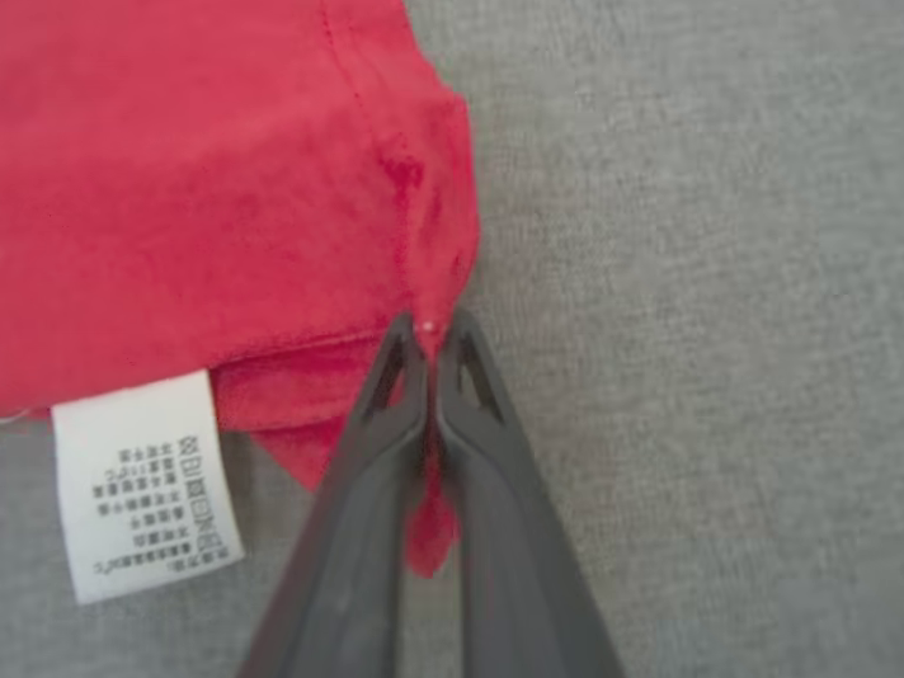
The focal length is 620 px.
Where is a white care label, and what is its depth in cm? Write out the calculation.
Location: (142, 483)
Opposite edges: (121, 394), (162, 584)
Apparent size = √((162 − 121)² + (584 − 394)²) = 194 px
True size ≈ 3.1 cm
Distance = focal length × true size ÷ apparent size = 620 × 3.1 ÷ 194 = 9.9 cm
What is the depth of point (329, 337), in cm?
10.9
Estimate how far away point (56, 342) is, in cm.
10.9
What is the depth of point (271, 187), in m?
0.112
